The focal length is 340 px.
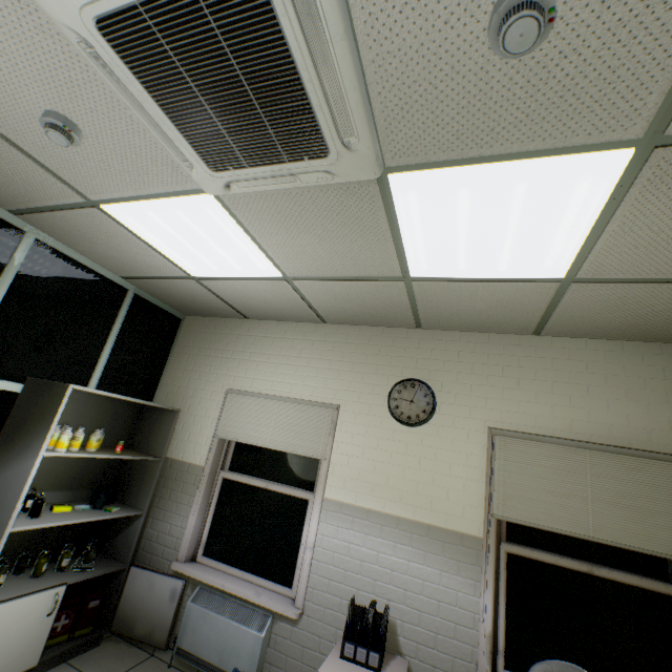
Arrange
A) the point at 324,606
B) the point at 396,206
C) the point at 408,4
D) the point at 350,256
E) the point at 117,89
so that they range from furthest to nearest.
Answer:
the point at 324,606 > the point at 350,256 > the point at 396,206 > the point at 117,89 > the point at 408,4

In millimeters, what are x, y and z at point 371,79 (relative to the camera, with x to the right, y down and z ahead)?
(126, -917, 1200)

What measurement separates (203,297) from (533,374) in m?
3.31

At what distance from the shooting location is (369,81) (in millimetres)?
1208

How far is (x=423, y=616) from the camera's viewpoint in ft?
8.31

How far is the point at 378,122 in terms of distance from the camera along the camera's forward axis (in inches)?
53.1

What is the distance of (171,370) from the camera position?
416 centimetres

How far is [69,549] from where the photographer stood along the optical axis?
3031mm

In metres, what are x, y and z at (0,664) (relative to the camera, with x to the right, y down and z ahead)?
(-2.31, 2.26, 2.31)

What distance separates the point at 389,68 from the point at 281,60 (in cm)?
37

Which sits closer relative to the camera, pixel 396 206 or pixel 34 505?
pixel 396 206

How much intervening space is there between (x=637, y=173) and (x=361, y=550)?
3030 mm

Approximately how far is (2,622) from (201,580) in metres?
1.32

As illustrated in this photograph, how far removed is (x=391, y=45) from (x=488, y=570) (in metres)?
3.18

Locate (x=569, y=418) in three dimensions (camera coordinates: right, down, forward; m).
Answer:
(1.87, 0.66, 2.69)

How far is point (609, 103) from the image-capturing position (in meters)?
1.13

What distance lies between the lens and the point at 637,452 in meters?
2.43

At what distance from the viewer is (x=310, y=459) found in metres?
3.41

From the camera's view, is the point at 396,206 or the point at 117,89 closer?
the point at 117,89

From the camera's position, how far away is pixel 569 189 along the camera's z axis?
1479 millimetres

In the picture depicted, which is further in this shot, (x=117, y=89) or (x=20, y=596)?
(x=20, y=596)

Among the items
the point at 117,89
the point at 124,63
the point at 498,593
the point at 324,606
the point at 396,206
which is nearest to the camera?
the point at 124,63

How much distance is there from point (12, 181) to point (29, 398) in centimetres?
164
